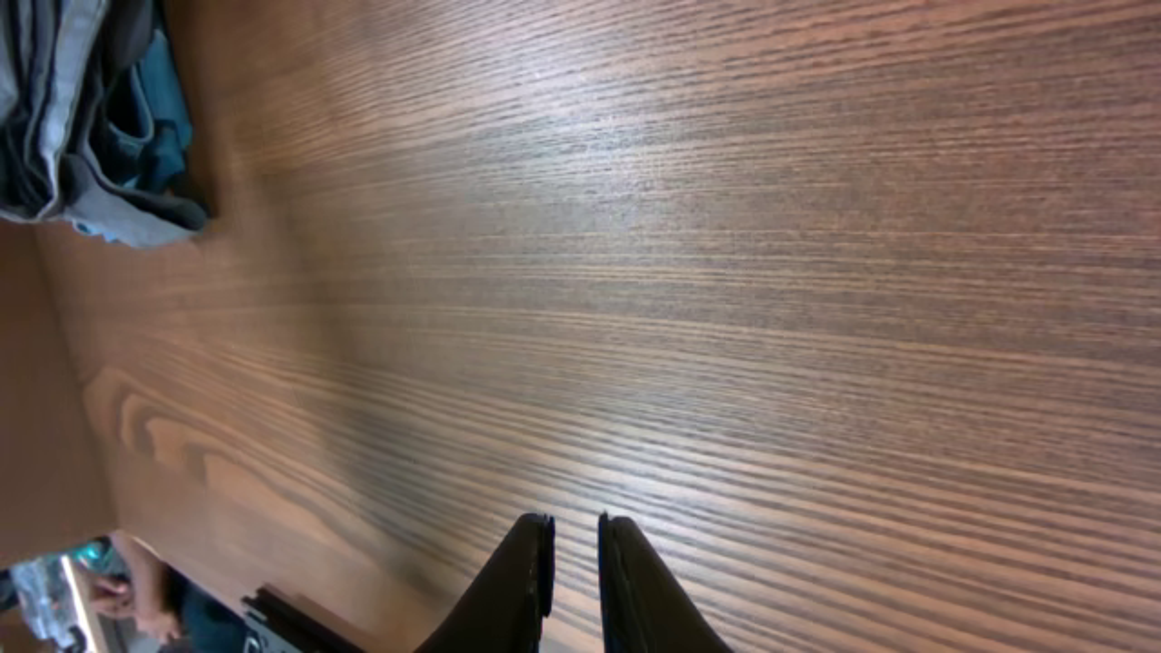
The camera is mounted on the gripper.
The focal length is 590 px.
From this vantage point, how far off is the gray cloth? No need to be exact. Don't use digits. thirty-four centimetres
